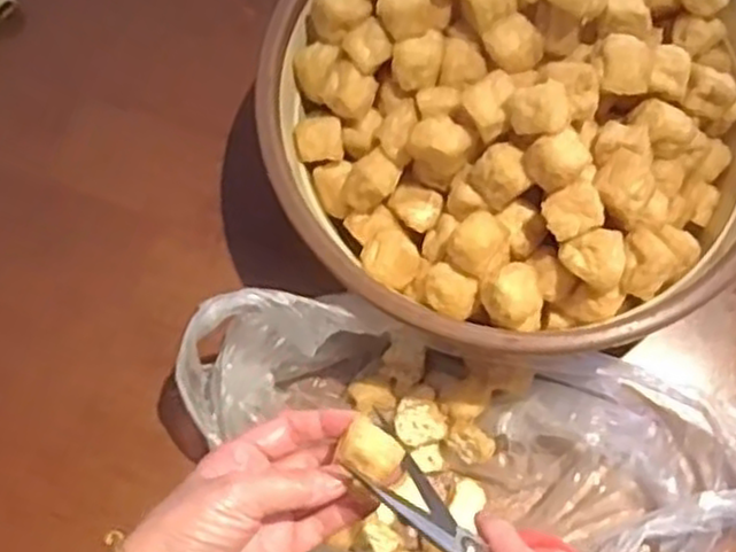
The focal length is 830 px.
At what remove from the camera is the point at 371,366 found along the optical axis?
600mm

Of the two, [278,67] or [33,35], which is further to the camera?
[33,35]

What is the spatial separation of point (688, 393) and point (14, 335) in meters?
0.495

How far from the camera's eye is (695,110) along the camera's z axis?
524 millimetres

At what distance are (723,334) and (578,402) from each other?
14.0 cm

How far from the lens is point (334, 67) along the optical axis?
54.8 cm

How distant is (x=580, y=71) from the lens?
487 millimetres

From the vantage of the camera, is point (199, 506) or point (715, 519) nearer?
point (199, 506)

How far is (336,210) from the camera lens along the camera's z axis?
557 millimetres

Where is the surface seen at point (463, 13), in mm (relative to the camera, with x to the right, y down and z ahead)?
(63, -173, 548)

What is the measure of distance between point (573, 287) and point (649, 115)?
0.388 ft

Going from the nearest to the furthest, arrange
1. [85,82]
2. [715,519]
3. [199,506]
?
[199,506] → [715,519] → [85,82]

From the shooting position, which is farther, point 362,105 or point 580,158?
point 362,105

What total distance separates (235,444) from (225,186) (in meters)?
0.274

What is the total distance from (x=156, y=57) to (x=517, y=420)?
16.34 inches

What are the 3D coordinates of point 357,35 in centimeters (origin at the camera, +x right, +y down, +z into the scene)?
(-0.6, -15.2, 53.1)

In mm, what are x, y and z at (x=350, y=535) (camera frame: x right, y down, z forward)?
(-11, 170, 544)

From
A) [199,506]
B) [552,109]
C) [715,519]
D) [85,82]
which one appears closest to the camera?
[199,506]

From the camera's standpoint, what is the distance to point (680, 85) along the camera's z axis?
513mm

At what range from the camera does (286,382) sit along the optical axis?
23.52 inches

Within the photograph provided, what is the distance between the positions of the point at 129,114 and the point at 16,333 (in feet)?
0.631

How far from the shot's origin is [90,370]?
2.091 ft

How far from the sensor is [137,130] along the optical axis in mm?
687
